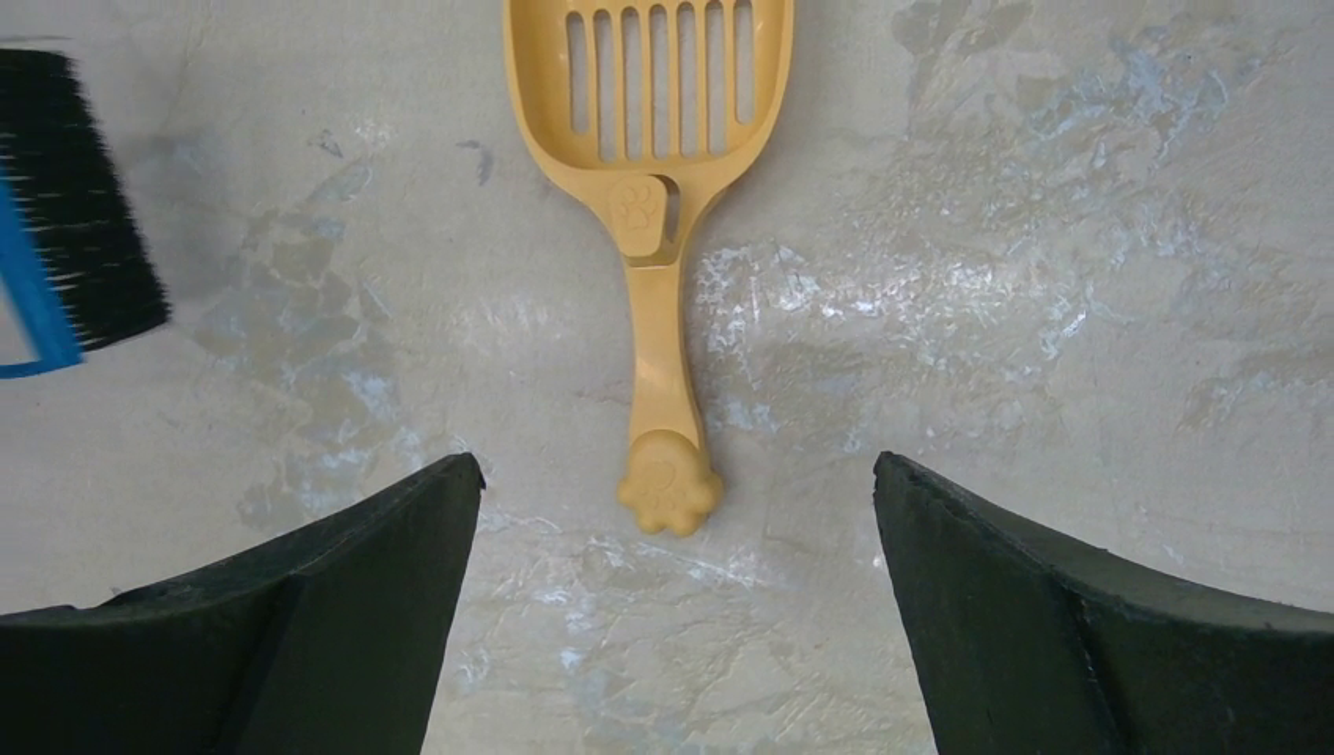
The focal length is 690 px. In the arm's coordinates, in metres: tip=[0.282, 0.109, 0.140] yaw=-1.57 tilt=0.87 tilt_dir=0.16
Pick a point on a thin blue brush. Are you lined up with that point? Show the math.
Thin blue brush: at (76, 268)
Where the gripper would land, going straight down: (731, 466)
Error right in the picture ≈ -0.223 m
Error up in the picture ≈ 0.071 m
Picture right, in the arm's axes = (cos(yaw), sin(yaw)) = (cos(-1.57), sin(-1.57)) = (0.001, -1.000)
Picture up, in the arm's axes = (-sin(yaw), cos(yaw)) = (1.000, 0.001)
Move = error right * picture right + error up * picture up = -0.223 * (0.001, -1.000) + 0.071 * (1.000, 0.001) = (0.071, 0.223) m
Target = tip + move = (0.282, 0.109) + (0.071, 0.223) = (0.353, 0.332) m
Length of the move = sqrt(0.071^2 + 0.223^2) = 0.234 m
Lined up (within 0.02 m)? 0.234 >= 0.02, so no
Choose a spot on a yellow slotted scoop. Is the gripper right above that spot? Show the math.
Yellow slotted scoop: at (595, 148)
Where the gripper would land, going straight down: (731, 466)
Error right in the picture ≈ -0.053 m
Error up in the picture ≈ 0.126 m
Picture right, in the arm's axes = (cos(yaw), sin(yaw)) = (cos(-1.57), sin(-1.57)) = (0.001, -1.000)
Picture up, in the arm's axes = (-sin(yaw), cos(yaw)) = (1.000, 0.001)
Move = error right * picture right + error up * picture up = -0.053 * (0.001, -1.000) + 0.126 * (1.000, 0.001) = (0.126, 0.053) m
Target = tip + move = (0.282, 0.109) + (0.126, 0.053) = (0.408, 0.162) m
Length of the move = sqrt(0.126^2 + 0.053^2) = 0.137 m
Lined up (within 0.02 m)? 0.137 >= 0.02, so no
